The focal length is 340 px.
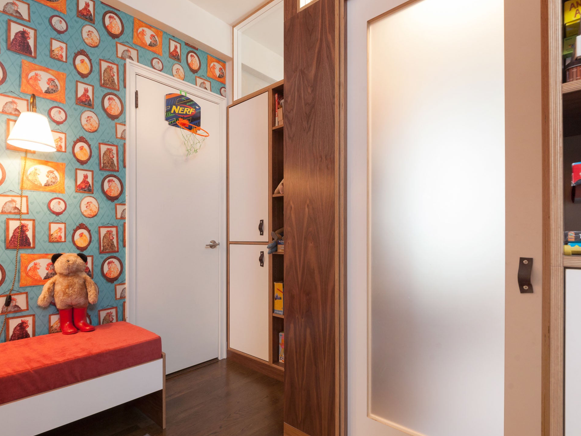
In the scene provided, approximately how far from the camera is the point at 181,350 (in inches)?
106

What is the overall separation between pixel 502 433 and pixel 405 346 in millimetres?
398

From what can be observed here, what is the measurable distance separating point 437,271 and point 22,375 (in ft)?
6.00

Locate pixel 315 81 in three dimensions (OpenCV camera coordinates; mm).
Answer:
(115, -684, 1747)

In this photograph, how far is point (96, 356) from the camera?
1647 millimetres

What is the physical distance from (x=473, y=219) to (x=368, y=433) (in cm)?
104

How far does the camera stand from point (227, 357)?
3.03 meters

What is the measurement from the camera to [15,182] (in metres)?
1.91

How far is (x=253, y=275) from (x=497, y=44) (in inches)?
85.5

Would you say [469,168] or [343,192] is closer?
[469,168]

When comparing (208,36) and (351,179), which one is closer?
(351,179)

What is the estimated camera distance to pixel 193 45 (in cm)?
294

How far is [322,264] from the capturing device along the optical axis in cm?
169

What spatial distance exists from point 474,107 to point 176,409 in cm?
227

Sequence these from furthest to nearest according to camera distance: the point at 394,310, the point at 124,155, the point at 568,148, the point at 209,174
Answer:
the point at 209,174 > the point at 124,155 > the point at 394,310 > the point at 568,148

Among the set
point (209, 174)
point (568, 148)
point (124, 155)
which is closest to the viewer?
point (568, 148)

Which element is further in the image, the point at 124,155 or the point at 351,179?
the point at 124,155

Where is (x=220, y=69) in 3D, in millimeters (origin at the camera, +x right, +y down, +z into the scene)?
(-662, -1363, 3152)

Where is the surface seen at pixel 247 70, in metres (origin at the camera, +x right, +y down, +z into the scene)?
(-0.44, -1.46, 3.40)

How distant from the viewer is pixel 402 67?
4.93ft

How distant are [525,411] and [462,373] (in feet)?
0.67

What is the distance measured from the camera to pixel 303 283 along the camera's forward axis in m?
1.77

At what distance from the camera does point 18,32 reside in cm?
195
